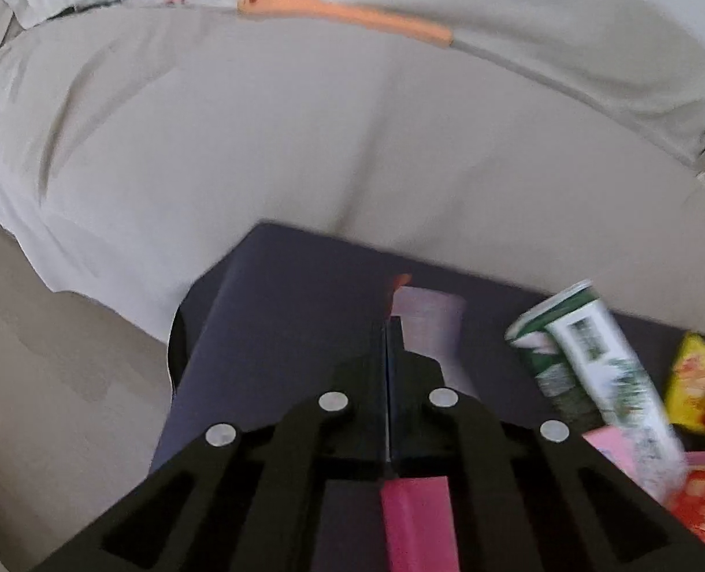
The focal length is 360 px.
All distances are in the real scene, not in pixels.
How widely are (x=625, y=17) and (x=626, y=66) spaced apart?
0.355 ft

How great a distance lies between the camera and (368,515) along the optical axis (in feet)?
0.451

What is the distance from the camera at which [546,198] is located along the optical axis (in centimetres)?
31.5

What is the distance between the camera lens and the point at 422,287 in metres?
0.211

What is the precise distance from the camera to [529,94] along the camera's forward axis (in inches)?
17.29

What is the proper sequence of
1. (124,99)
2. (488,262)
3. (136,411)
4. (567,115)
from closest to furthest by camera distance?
(488,262)
(124,99)
(567,115)
(136,411)

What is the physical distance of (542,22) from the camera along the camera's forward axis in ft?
1.465

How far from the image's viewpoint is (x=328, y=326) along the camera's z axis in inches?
7.52

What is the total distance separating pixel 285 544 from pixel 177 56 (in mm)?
617

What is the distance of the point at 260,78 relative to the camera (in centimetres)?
37.8

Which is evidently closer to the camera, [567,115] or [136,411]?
[567,115]

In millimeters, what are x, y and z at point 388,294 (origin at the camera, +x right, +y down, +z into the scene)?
(21, 5, 207)

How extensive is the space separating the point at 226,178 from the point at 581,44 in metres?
0.665

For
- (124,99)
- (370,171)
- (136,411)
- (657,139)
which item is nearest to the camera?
(370,171)

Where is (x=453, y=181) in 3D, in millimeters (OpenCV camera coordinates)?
(93, -96, 308)

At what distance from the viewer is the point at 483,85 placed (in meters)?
0.422

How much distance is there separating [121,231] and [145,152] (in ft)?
0.320

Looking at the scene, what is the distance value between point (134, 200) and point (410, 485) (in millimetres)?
332

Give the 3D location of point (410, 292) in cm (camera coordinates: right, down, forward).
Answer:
(3.3, 0.4, 20.2)

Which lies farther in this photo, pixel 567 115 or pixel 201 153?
pixel 567 115

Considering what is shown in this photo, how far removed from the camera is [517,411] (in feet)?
0.567

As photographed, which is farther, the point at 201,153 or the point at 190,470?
the point at 201,153

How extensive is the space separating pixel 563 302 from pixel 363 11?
615 mm
